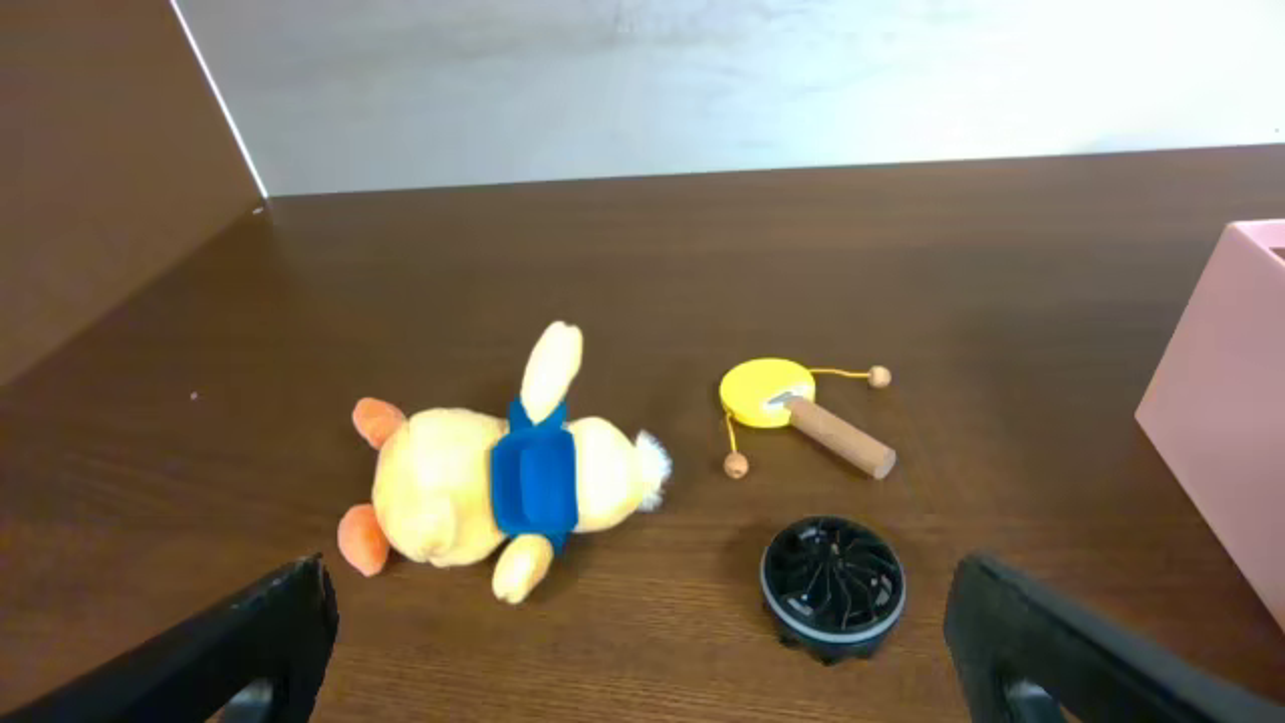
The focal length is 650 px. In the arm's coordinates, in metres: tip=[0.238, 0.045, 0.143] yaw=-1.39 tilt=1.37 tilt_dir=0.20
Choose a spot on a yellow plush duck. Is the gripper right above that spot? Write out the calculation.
Yellow plush duck: at (529, 478)
Spot straight below the gripper: below the image
Offset right in the image ≈ -0.058 m
Offset up in the image ≈ 0.124 m
Image right, in the arm's axes = (cos(yaw), sin(yaw)) = (cos(-1.39), sin(-1.39)) = (0.180, -0.984)
Image up, in the arm's axes = (-sin(yaw), cos(yaw)) = (0.984, 0.180)
Move = offset right · image right + offset up · image up = -0.058 · (0.180, -0.984) + 0.124 · (0.984, 0.180) = (0.112, 0.079) m
New position = tip + move = (0.238, 0.045) + (0.112, 0.079) = (0.350, 0.124) m
Distance to move = √(0.112² + 0.079²) = 0.137 m
Lined up (within 0.02 m)? 0.137 ≥ 0.02, so no
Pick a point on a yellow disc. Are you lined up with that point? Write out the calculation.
Yellow disc: at (759, 380)
Spot straight below the gripper: below the image
Offset right in the image ≈ 0.046 m
Offset up in the image ≈ 0.214 m
Image right, in the arm's axes = (cos(yaw), sin(yaw)) = (cos(-1.39), sin(-1.39)) = (0.180, -0.984)
Image up, in the arm's axes = (-sin(yaw), cos(yaw)) = (0.984, 0.180)
Move = offset right · image right + offset up · image up = 0.046 · (0.180, -0.984) + 0.214 · (0.984, 0.180) = (0.219, -0.007) m
New position = tip + move = (0.238, 0.045) + (0.219, -0.007) = (0.457, 0.038) m
Distance to move = √(0.219² + (-0.007)²) = 0.219 m
Lined up (within 0.02 m)? 0.219 ≥ 0.02, so no
